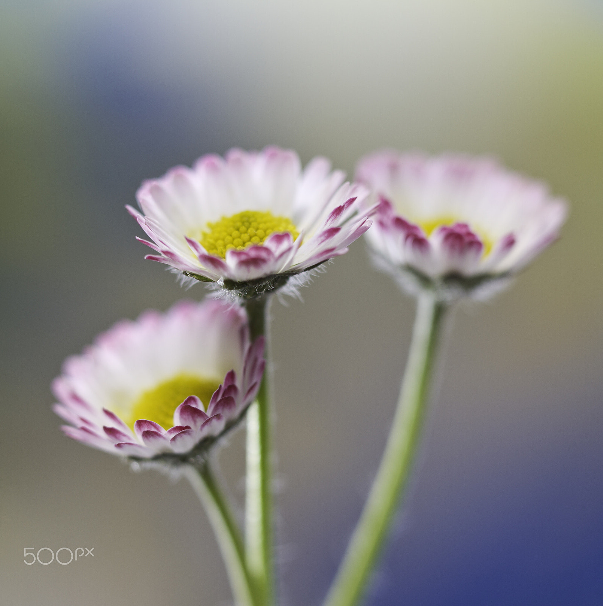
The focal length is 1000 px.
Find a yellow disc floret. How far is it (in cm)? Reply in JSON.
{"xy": [244, 231], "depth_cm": 8.9}
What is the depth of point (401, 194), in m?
0.107
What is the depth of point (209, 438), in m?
0.084
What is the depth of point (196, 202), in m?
0.091
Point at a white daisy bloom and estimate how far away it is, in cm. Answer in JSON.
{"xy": [251, 216], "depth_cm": 9.0}
